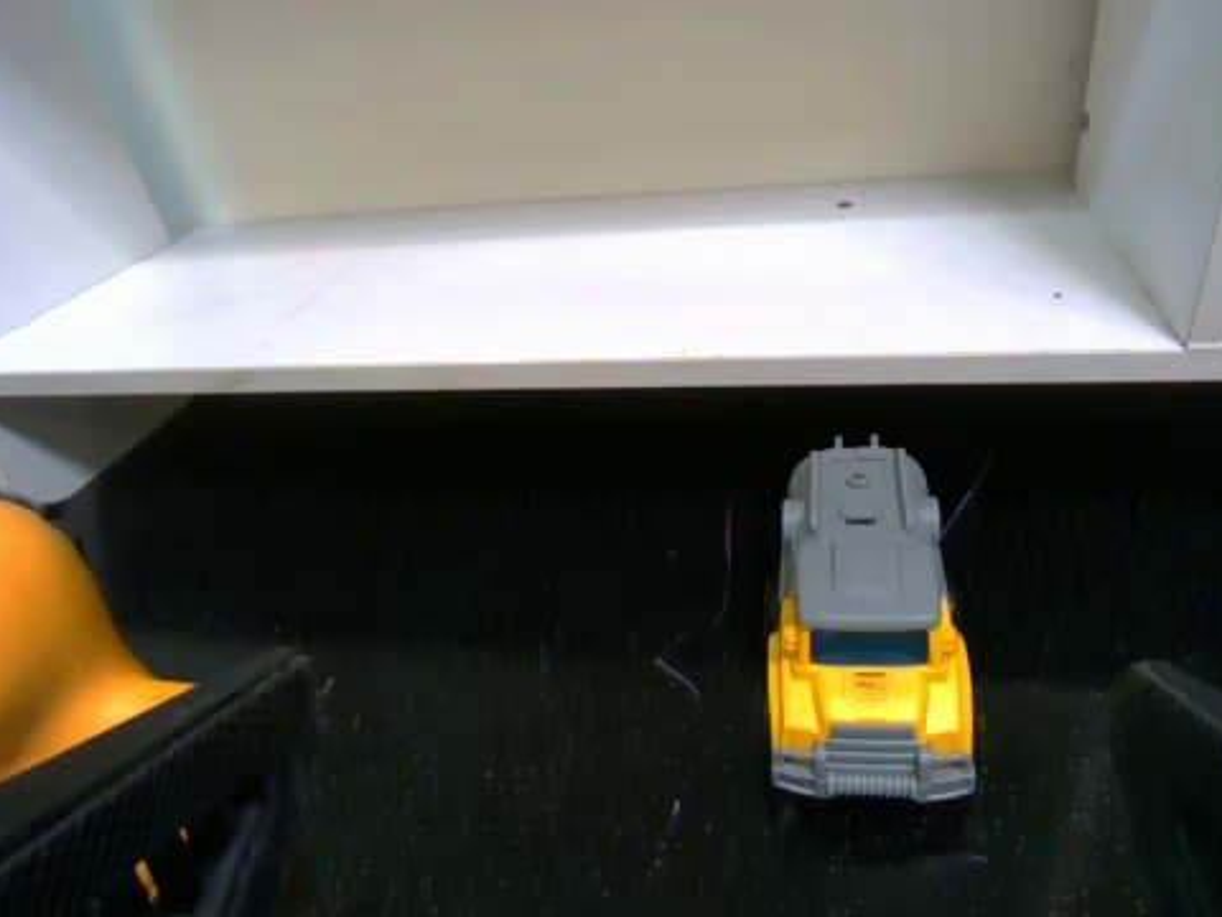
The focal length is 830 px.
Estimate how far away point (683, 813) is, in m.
0.251
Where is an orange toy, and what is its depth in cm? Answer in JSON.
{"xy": [6, 676], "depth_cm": 18.4}
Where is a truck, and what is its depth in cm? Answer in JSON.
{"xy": [871, 714], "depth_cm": 22.3}
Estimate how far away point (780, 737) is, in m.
0.236
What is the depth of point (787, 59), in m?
0.415
